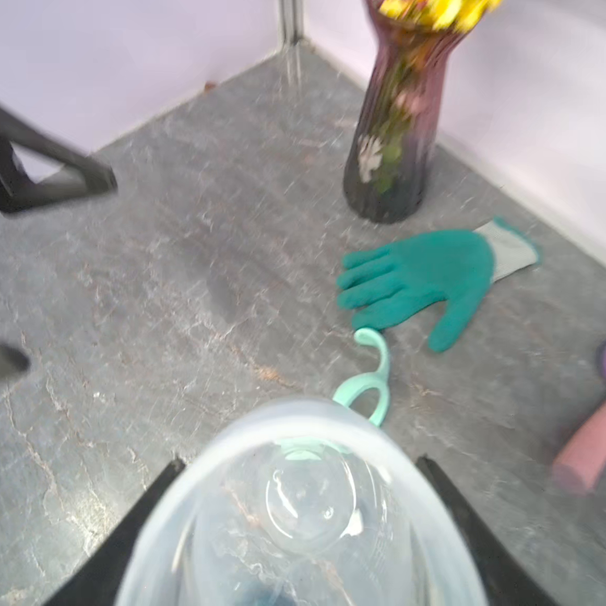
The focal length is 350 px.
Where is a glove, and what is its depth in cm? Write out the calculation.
Position in the image: (444, 265)
Opposite edges: (356, 313), (523, 267)
Size in the image = √((523 − 356)² + (313 − 267)²) = 173 px
Actual size ≈ 19.0 cm
Depth = focal length × actual size / size in the image = 350 × 19.0 / 173 = 38.4 cm
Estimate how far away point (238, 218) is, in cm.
44.4
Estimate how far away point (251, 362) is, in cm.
36.0
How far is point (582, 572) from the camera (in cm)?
27.1
